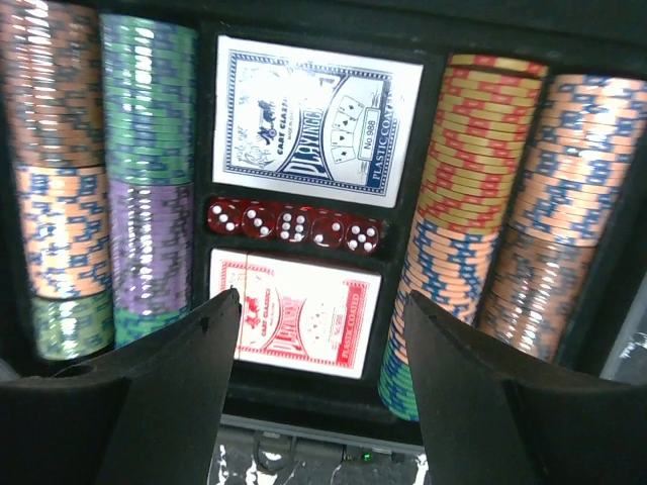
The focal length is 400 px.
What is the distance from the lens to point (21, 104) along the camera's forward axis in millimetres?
170

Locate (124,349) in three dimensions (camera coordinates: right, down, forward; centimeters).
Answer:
(-4.5, 2.3, 8.9)

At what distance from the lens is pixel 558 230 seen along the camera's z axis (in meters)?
0.172

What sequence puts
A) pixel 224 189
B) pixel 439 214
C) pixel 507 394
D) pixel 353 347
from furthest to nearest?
pixel 353 347 > pixel 224 189 > pixel 439 214 > pixel 507 394

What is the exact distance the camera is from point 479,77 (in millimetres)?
155

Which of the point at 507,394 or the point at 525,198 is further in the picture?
the point at 525,198

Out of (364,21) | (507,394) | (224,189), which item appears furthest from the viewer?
(224,189)

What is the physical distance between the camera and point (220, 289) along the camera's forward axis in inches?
8.48

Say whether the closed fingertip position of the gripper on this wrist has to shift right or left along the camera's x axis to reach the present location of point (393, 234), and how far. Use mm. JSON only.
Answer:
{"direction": "right", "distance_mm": 37}

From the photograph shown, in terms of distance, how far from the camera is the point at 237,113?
183mm

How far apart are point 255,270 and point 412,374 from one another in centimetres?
10.7

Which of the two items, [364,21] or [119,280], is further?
[119,280]

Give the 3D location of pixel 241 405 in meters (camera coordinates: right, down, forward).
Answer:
(-0.046, 0.088, 0.217)

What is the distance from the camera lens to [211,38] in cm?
17.5

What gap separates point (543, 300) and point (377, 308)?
0.080m

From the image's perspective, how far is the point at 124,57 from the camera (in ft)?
0.527

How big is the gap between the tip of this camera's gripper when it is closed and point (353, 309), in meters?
0.069

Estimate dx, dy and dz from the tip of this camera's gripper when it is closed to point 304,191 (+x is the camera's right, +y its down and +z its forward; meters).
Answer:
(-0.008, -0.047, 0.045)

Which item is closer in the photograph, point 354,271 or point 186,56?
point 186,56

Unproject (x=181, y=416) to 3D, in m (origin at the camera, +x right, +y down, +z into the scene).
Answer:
(-0.033, 0.039, 0.090)

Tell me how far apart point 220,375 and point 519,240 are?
0.144 metres

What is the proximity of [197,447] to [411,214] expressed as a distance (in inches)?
5.46

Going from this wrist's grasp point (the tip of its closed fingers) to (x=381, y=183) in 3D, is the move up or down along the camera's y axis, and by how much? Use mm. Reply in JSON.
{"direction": "up", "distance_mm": 50}

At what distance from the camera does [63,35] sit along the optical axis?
163 mm

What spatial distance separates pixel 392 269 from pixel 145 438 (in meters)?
0.152

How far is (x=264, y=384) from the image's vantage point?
8.69 inches
